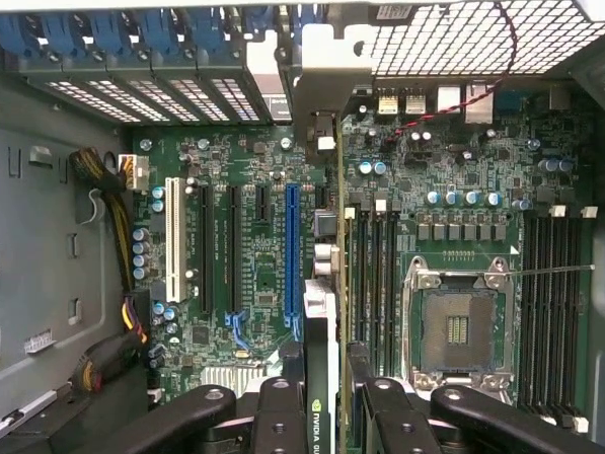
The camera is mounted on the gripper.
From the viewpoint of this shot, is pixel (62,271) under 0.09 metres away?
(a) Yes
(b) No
(b)
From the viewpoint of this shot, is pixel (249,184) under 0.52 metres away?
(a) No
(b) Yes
(b)
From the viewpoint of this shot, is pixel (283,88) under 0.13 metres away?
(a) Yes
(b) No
(b)
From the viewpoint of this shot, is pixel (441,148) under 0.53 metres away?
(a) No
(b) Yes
(b)
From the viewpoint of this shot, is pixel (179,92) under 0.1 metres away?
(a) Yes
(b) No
(b)
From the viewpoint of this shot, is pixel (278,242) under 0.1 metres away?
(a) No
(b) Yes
(a)
